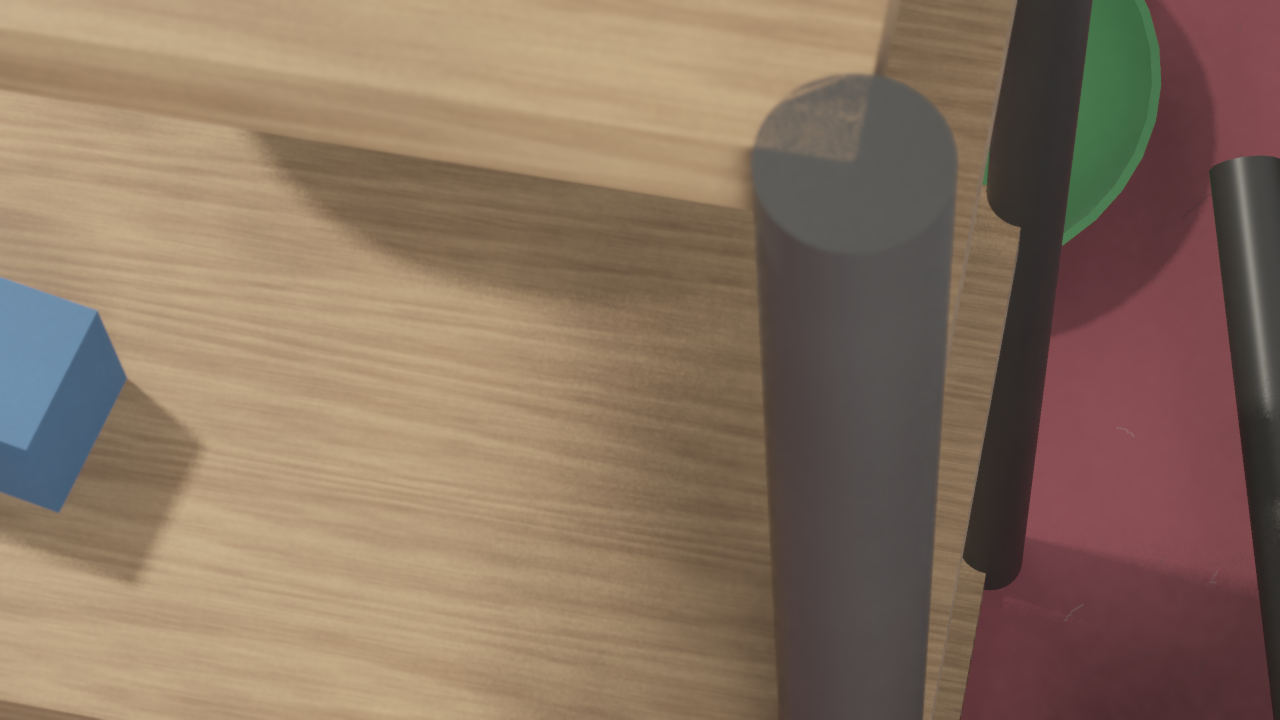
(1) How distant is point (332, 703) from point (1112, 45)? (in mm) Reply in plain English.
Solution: Measured point to point, point (1112, 45) and point (332, 703) are 629 mm apart.
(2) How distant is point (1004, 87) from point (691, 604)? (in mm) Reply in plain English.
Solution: Measured point to point, point (691, 604) and point (1004, 87) are 270 mm apart.
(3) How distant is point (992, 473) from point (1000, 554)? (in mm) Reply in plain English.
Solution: Measured point to point, point (1000, 554) and point (992, 473) are 62 mm apart.
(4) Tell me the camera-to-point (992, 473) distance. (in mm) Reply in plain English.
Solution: Seen from the camera, point (992, 473) lies at a depth of 1004 mm.
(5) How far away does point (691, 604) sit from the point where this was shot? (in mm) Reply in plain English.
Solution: From the lens, point (691, 604) is about 574 mm away.
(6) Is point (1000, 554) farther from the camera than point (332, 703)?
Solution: Yes.
